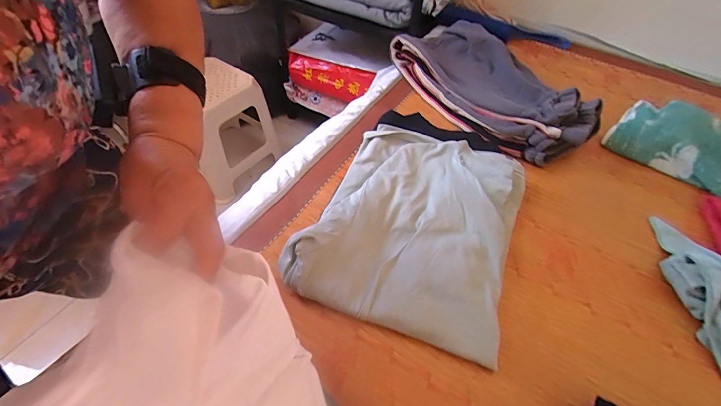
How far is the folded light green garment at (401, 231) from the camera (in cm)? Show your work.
Edges: (280, 253), (500, 338)
Actual span ~ 34.5 cm
Apparent span = sqrt((500 - 280)**2 + (338 - 253)**2) = 236 px
Focal length ~ 340 px
Distance = focal length * actual span / apparent span = 340 * 34.5 / 236 = 49.7 cm
